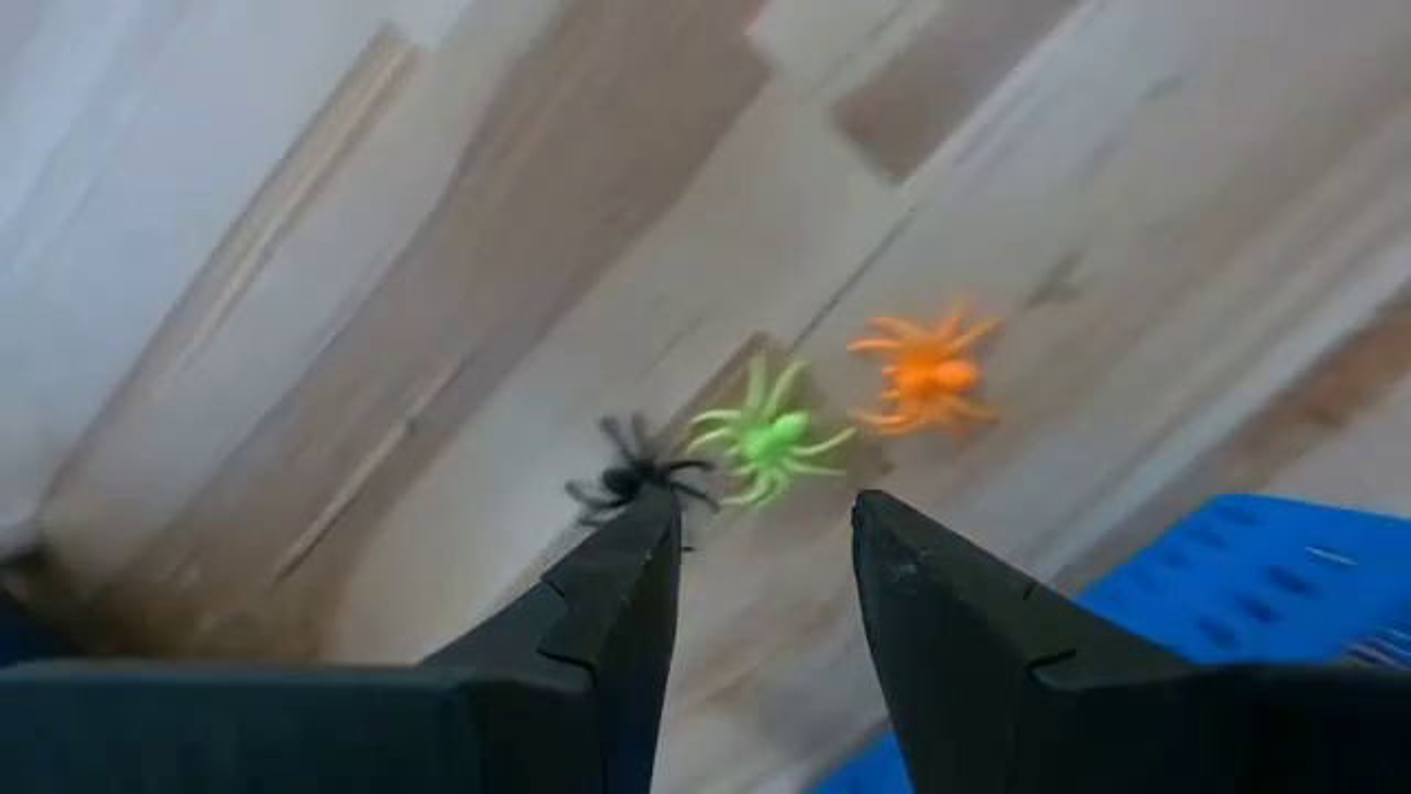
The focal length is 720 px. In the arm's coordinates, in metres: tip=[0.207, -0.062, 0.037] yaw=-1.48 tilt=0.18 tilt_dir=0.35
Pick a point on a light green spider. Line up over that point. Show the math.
Light green spider: pixel (761, 431)
Spot straight below the gripper: (767, 451)
Error right in the picture ~ -0.002 m
Error up in the picture ~ 0.004 m
Picture right, in the arm's axes = (cos(yaw), sin(yaw)) = (cos(-1.48), sin(-1.48)) = (0.091, -0.996)
Picture up, in the arm's axes = (-sin(yaw), cos(yaw)) = (0.996, 0.091)
Move = error right * picture right + error up * picture up = -0.002 * (0.091, -0.996) + 0.004 * (0.996, 0.091) = (0.004, 0.002) m
Goal = tip + move = (0.207, -0.062) + (0.004, 0.002) = (0.211, -0.060) m
Distance to move = sqrt(0.004**2 + 0.002**2) = 0.004 m
Already lined up (within 0.02 m)? 0.004 < 0.02, so yes
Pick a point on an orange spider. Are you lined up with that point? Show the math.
Orange spider: pixel (933, 373)
Spot straight below the gripper: (767, 451)
Error right in the picture ~ 0.035 m
Error up in the picture ~ 0.017 m
Picture right, in the arm's axes = (cos(yaw), sin(yaw)) = (cos(-1.48), sin(-1.48)) = (0.091, -0.996)
Picture up, in the arm's axes = (-sin(yaw), cos(yaw)) = (0.996, 0.091)
Move = error right * picture right + error up * picture up = 0.035 * (0.091, -0.996) + 0.017 * (0.996, 0.091) = (0.020, -0.033) m
Goal = tip + move = (0.207, -0.062) + (0.020, -0.033) = (0.227, -0.095) m
Distance to move = sqrt(0.020**2 + (-0.033)**2) = 0.039 m
Lined up (within 0.02 m)? 0.039 >= 0.02, so no
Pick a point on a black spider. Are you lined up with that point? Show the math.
Black spider: pixel (640, 470)
Spot straight below the gripper: (767, 451)
Error right in the picture ~ -0.029 m
Error up in the picture ~ -0.005 m
Picture right, in the arm's axes = (cos(yaw), sin(yaw)) = (cos(-1.48), sin(-1.48)) = (0.091, -0.996)
Picture up, in the arm's axes = (-sin(yaw), cos(yaw)) = (0.996, 0.091)
Move = error right * picture right + error up * picture up = -0.029 * (0.091, -0.996) + (-0.005) * (0.996, 0.091) = (-0.008, 0.028) m
Goal = tip + move = (0.207, -0.062) + (-0.008, 0.028) = (0.199, -0.034) m
Distance to move = sqrt((-0.008)**2 + 0.028**2) = 0.029 m
Lined up (within 0.02 m)? 0.029 >= 0.02, so no
